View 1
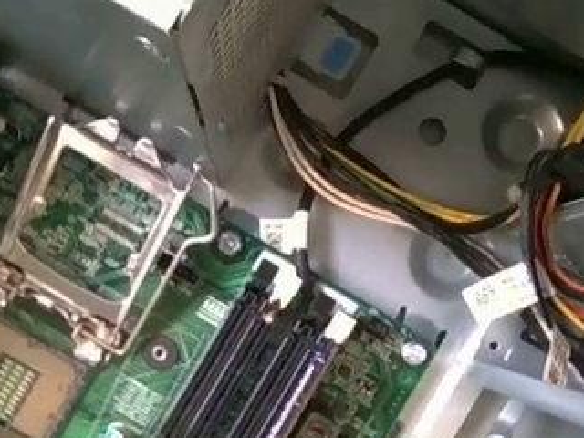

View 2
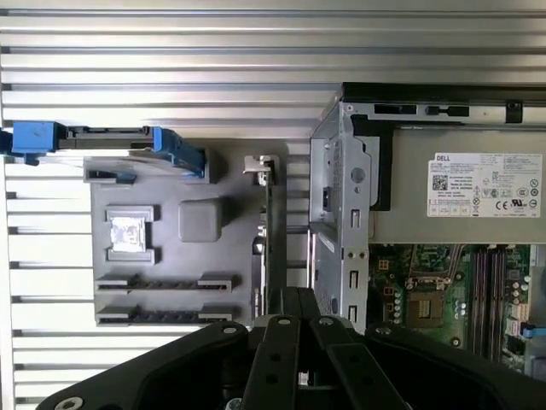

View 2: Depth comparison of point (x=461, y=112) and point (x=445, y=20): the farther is point (x=445, y=20).
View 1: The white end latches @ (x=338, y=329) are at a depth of 223mm.
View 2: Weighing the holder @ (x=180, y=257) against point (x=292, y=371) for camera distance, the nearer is point (x=292, y=371).
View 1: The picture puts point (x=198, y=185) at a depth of 238mm.
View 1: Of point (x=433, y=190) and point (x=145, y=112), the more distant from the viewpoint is point (x=433, y=190).
